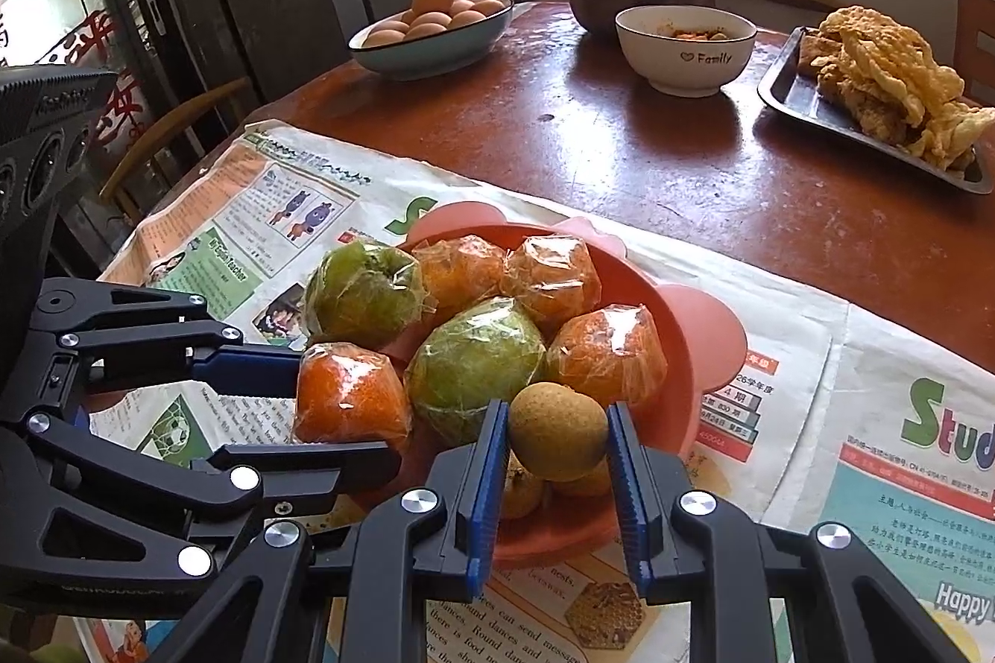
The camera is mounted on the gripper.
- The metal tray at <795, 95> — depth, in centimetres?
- About 32.8 centimeters
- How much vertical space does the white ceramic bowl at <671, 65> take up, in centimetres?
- About 5.7 centimeters
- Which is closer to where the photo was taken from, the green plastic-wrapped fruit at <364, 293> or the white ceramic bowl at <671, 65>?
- The green plastic-wrapped fruit
